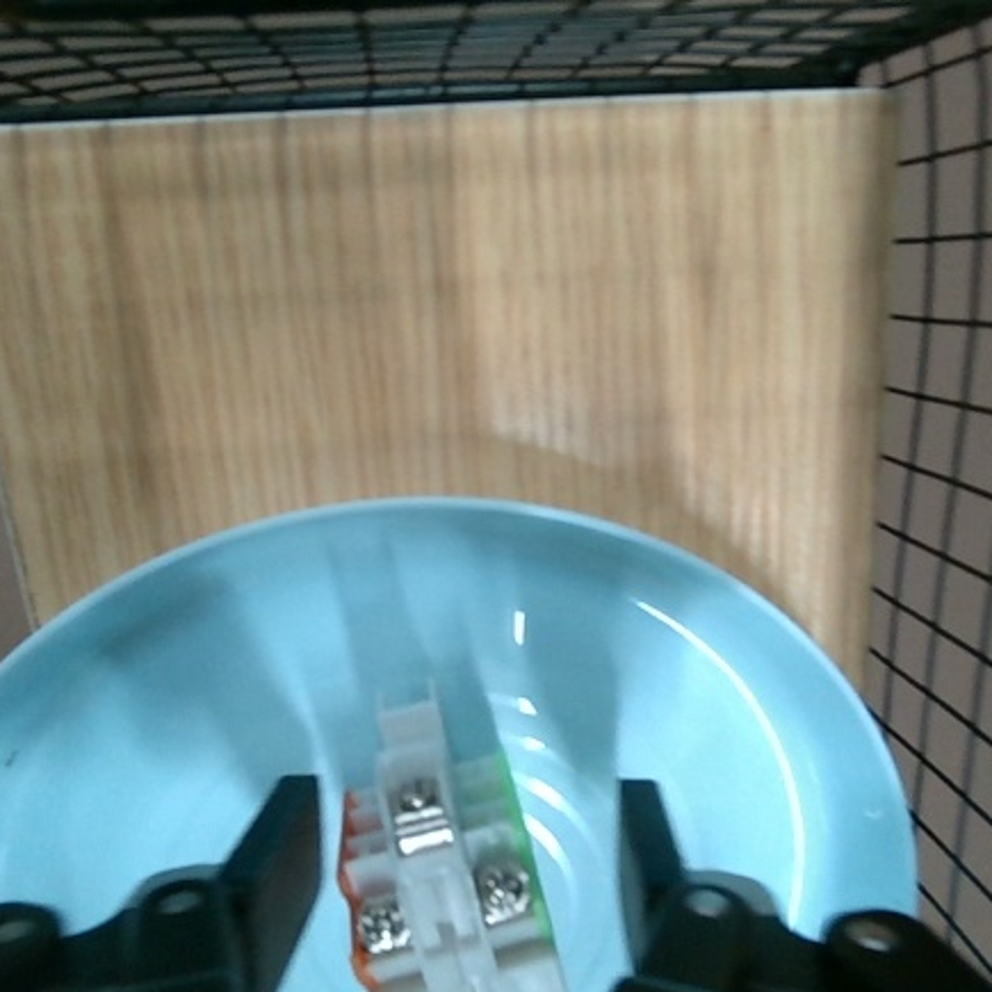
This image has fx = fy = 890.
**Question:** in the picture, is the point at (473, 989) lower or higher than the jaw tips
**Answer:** lower

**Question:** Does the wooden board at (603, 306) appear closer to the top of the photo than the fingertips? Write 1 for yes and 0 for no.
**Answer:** 1

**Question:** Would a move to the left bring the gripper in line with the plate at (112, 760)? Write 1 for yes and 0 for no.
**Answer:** 1

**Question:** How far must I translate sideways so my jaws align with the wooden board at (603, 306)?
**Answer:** 2.4 cm to the right

